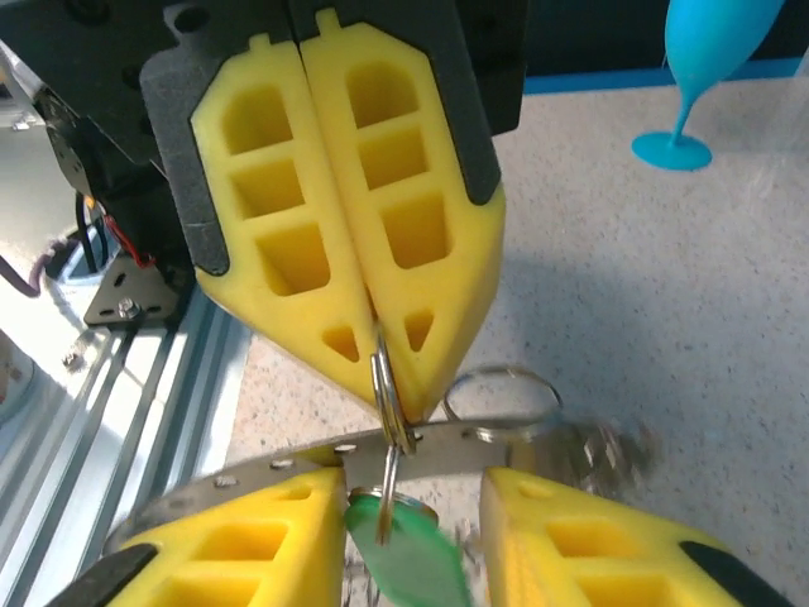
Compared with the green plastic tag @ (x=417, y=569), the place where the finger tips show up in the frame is higher.
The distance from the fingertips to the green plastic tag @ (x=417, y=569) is 1.5 centimeters.
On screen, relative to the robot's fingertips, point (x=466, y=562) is lower.
